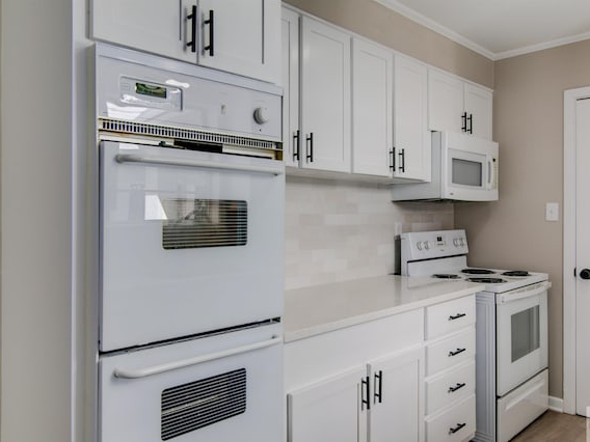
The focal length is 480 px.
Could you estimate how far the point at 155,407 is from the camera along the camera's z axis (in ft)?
4.05

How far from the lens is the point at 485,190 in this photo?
330 cm

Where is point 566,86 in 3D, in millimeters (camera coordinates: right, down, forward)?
(1821, -902, 3246)

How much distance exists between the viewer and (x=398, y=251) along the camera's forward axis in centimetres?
318

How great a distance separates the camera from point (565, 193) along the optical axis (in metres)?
3.24

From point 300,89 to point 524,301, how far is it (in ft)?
6.18

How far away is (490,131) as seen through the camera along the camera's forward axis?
11.6ft

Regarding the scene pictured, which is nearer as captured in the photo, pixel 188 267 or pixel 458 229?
pixel 188 267

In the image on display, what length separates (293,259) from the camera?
2506mm

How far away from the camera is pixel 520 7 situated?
2.75 metres

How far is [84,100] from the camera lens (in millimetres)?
1145

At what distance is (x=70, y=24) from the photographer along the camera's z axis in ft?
3.72

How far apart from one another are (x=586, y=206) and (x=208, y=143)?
281 cm

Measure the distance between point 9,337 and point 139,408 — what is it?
1.69 feet

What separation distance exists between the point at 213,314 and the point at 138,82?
2.13 feet

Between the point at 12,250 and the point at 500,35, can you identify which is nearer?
the point at 12,250

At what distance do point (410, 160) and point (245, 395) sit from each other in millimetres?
1793

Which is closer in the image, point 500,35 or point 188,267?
point 188,267

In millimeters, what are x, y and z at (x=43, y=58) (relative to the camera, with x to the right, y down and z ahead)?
(-640, -413, 1226)

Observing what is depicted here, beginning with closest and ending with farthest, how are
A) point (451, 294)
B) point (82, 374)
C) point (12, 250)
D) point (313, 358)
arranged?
1. point (82, 374)
2. point (12, 250)
3. point (313, 358)
4. point (451, 294)

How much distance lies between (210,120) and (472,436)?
90.7 inches

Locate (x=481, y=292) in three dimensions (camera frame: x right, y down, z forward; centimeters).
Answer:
(105, 40, 274)

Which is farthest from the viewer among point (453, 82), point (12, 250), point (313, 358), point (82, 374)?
point (453, 82)
